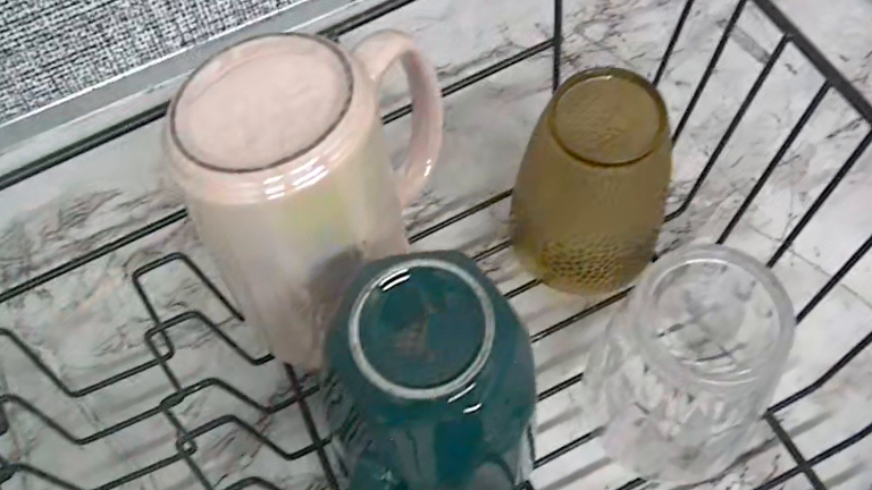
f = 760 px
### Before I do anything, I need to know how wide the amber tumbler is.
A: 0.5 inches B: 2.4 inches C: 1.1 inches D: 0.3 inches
B

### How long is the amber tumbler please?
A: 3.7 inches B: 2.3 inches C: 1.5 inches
A

